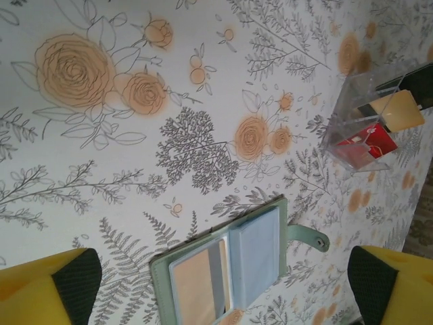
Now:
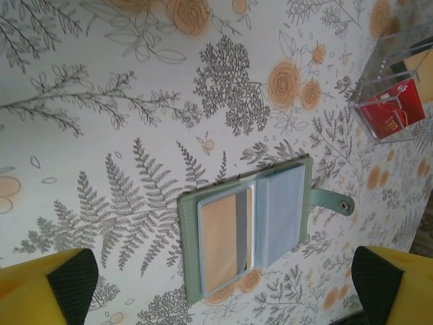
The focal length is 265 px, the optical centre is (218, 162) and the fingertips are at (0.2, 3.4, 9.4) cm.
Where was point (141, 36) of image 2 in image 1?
[98, 127]
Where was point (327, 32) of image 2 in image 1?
[293, 80]
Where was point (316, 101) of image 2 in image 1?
[287, 144]
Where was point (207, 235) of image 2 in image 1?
[182, 291]
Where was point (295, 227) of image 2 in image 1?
[273, 265]
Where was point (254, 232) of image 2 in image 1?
[231, 278]
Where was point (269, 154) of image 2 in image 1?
[241, 203]
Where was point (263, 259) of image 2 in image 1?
[242, 301]
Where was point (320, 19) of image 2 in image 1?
[284, 70]
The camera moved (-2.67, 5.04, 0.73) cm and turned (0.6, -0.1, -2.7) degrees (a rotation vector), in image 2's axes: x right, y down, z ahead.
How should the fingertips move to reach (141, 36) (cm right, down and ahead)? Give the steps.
In image 1: (98, 127)
Lens distortion: small
Without the rotation = (98, 127) rotated by (-0.6, 0.1, 2.7) degrees = (100, 124)
Shift in y = 124 - 36 = 88 px
Pixels from centre = 124 - 162 = -38 px
Depth = (focal length * move down - pixels from centre * move ahead) / shift = (265 * 5.04 - (-38) * 0.73) / 88 = (1335.6 - (-27.74)) / 88 = 1363.34 / 88 = 15.5 cm
Right of the camera = (x - centre x) * depth / focal length = (141 - 218) * 15.5 / 265 = -4.5 cm
Down from the camera = (y - centre y) * depth / focal length = (36 - 162) * 15.5 / 265 = -7.4 cm
From the fingertips = (right, down, depth) - fingertips = (-4.5, -7.4, 15.5) - (0.2, 3.4, 9.4) = (-4.7, -10.8, 6.1) cm
Between the fingers? no
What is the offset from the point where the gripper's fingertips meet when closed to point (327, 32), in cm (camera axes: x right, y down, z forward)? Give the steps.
In image 1: (293, 80)
Lens distortion: small
Without the rotation = (293, 80) rotated by (-0.6, 0.1, 2.7) degrees = (297, 87)
Shift in y = 87 - 32 = 55 px
Pixels from centre = 87 - 162 = -75 px
Depth = (focal length * move down - pixels from centre * move ahead) / shift = (265 * 5.04 - (-75) * 0.73) / 55 = (1335.6 - (-54.75)) / 55 = 1390.35 / 55 = 25.3 cm
Right of the camera: about 10.6 cm
Down from the camera: about -12.6 cm
From the fingertips = (right, down, depth) - fingertips = (10.6, -12.6, 25.3) - (0.2, 3.4, 9.4) = (10.4, -16.0, 15.9) cm
Between the fingers? no
